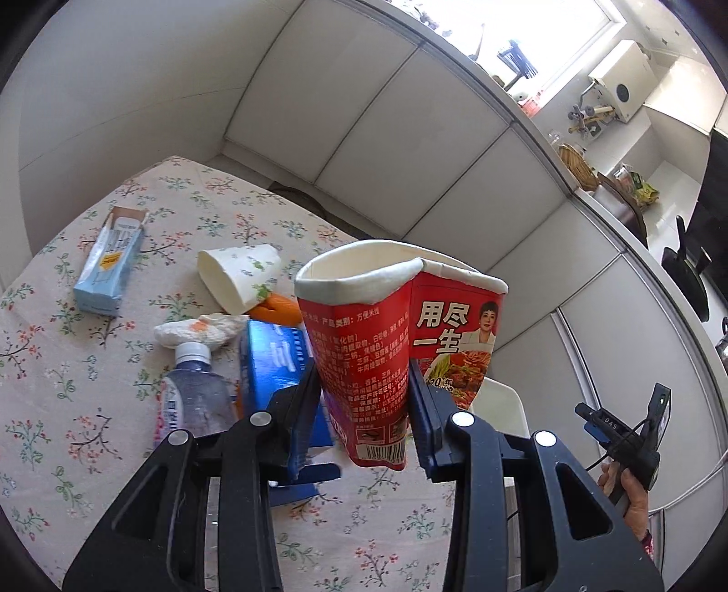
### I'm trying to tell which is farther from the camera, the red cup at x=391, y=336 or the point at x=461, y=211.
the point at x=461, y=211

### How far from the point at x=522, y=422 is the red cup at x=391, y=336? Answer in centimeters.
60.5 cm

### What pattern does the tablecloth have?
Flowers and leafy sprigs

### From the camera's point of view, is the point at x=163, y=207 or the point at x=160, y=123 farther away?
the point at x=160, y=123

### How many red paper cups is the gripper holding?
One

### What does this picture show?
A black gripper holds a crumpled red instant-noodle cup above a floral tablecloth with a bottle, boxes and other items on it, in a kitchen where a hand holds another black device at the right.

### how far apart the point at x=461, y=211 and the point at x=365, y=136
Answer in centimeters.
44.7 cm

